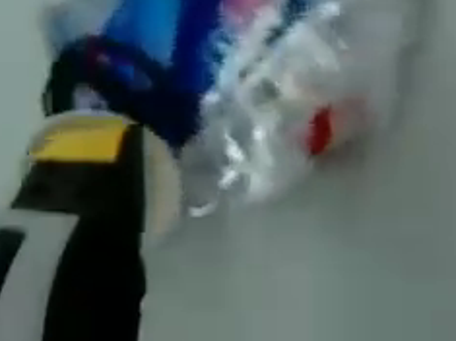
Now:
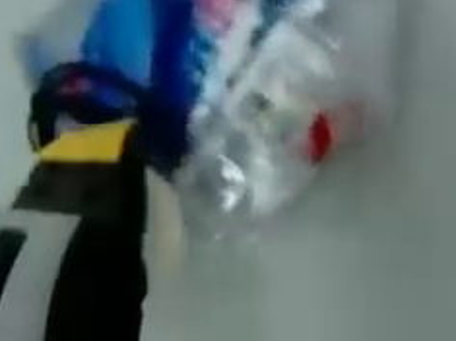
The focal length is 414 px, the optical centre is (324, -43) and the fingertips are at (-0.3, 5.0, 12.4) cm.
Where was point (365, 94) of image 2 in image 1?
[367, 90]
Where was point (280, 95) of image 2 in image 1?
[289, 86]
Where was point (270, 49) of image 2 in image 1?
[285, 46]
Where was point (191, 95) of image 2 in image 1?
[205, 83]
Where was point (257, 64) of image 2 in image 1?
[271, 59]
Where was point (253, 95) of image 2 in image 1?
[264, 84]
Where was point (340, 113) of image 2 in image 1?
[342, 108]
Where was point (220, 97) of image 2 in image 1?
[232, 86]
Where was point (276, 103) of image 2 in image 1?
[284, 93]
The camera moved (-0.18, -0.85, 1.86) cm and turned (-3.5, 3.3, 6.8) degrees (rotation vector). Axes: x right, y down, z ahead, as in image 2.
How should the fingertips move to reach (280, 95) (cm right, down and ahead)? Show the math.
In image 1: (289, 86)
Lens distortion: small
Without the rotation = (289, 86) rotated by (3.5, -3.3, -6.8) degrees = (280, 64)
Disparity in y = 64 - 95 = -31 px
Pixels from centre = 64 - (-43) = 107 px
Depth = (focal length × move down - pixels from centre × move ahead) / disparity = (414 × (-0.85) - 107 × 1.86) / (-31) = (-351.9 - 199.02) / (-31) = -550.92 / (-31) = 17.8 cm
Right of the camera ≈ -2.0 cm
Down from the camera ≈ 6.2 cm
Offset = (right, down, depth) - fingertips = (-2.0, 6.2, 17.8) - (-0.3, 5.0, 12.4) = (-1.7, 1.2, 5.4) cm
Between the fingers? no
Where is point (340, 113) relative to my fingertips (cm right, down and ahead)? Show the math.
In image 1: (342, 108)
Lens distortion: small
Without the rotation = (342, 108) rotated by (3.5, -3.3, -6.8) degrees = (334, 78)
Disparity in y = 78 - 113 = -35 px
Pixels from centre = 78 - (-43) = 121 px
Depth = (focal length × move down - pixels from centre × move ahead) / disparity = (414 × (-0.85) - 121 × 1.86) / (-35) = (-351.9 - 225.06) / (-35) = -576.96 / (-35) = 16.5 cm
Right of the camera ≈ 0.7 cm
Down from the camera ≈ 6.6 cm
Offset = (right, down, depth) - fingertips = (0.7, 6.6, 16.5) - (-0.3, 5.0, 12.4) = (1.0, 1.6, 4.1) cm
Between the fingers? no
